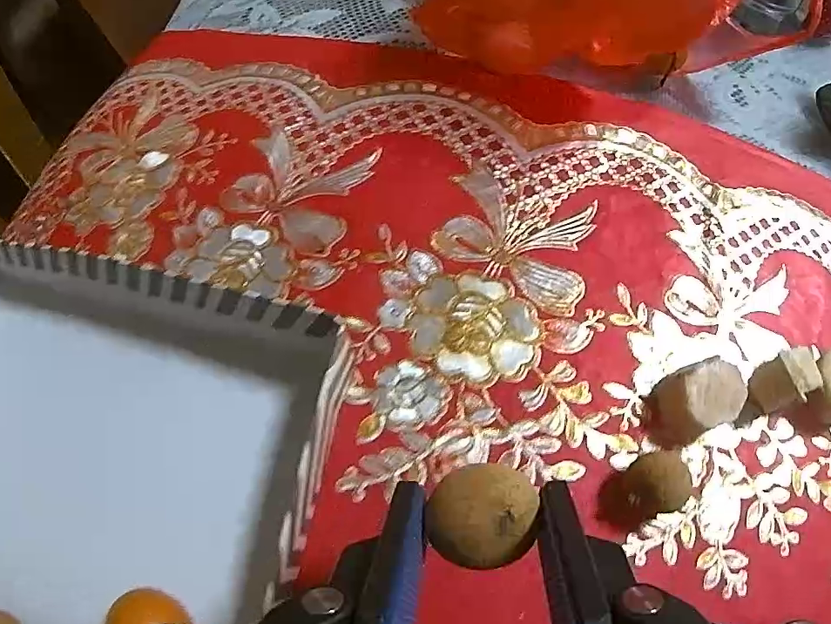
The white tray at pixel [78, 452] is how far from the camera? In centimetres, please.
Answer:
17.2 cm
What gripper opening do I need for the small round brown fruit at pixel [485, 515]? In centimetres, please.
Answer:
2.3 cm
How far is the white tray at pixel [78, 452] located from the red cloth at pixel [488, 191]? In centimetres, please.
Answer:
21.6 cm
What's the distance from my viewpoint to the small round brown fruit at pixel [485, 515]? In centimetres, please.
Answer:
10.7 cm
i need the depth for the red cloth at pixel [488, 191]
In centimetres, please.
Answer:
24.0 cm
